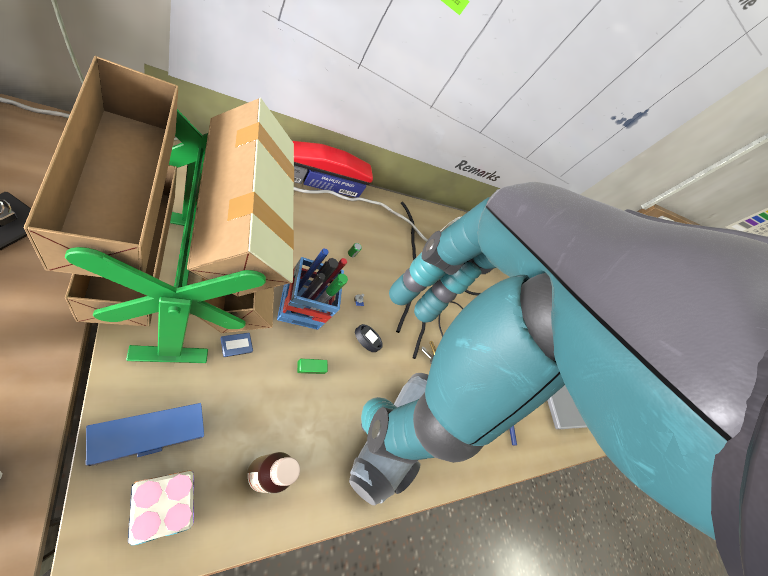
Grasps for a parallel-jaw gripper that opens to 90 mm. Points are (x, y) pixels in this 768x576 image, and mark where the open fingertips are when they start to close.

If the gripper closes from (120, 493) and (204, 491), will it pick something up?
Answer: Yes

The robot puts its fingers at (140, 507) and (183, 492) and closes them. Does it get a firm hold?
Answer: No

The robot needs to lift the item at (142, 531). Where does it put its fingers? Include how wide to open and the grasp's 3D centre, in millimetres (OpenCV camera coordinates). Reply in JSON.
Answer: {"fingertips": [[117, 515], [202, 494]], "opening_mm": 77, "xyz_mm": [-239, 234, 377]}

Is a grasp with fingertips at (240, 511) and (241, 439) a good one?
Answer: No

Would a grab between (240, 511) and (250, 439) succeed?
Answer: No

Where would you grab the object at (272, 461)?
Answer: [[270, 508], [274, 438]]

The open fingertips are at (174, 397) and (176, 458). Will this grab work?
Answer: Yes

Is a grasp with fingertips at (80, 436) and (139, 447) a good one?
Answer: No

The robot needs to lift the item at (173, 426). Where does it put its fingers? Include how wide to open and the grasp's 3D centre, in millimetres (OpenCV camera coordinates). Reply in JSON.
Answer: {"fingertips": [[147, 406], [150, 464]], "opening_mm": 65, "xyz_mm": [-276, 173, 412]}

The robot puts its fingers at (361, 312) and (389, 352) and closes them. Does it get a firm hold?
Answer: No

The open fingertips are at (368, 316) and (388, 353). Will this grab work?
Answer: No

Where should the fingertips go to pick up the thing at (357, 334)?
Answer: [[353, 322], [378, 356]]

